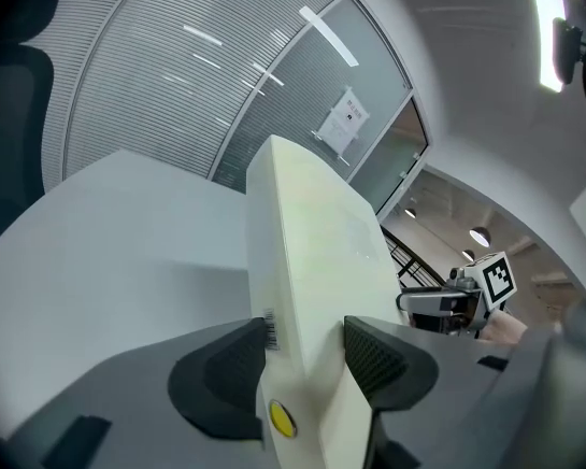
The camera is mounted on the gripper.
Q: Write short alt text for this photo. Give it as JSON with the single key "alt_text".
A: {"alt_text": "Wrist-camera view of black gripper fingers around a pale object with a yellow sticker, in a room with glass panels"}
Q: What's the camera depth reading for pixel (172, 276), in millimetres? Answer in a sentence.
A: That's 217 millimetres.
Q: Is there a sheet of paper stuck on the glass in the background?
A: Yes, there is.
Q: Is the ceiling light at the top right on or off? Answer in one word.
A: On
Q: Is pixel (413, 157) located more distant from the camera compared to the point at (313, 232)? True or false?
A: true
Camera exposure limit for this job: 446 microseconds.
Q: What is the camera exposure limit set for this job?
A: The camera exposure limit is 446 microseconds.
